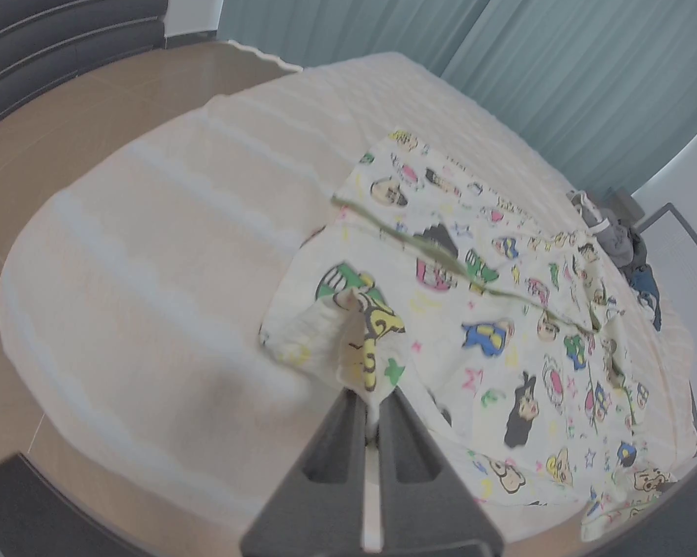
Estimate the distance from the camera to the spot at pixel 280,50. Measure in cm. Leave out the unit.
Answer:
128.2
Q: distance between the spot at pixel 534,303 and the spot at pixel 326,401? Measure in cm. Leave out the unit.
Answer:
23.6
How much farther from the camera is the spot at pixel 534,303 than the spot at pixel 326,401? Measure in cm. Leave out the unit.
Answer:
10.2
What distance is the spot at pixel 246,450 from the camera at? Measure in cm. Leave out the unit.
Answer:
10.8
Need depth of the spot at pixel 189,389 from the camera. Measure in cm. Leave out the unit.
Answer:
10.9
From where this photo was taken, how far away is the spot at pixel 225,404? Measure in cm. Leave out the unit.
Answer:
11.2
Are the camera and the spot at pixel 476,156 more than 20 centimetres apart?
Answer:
yes
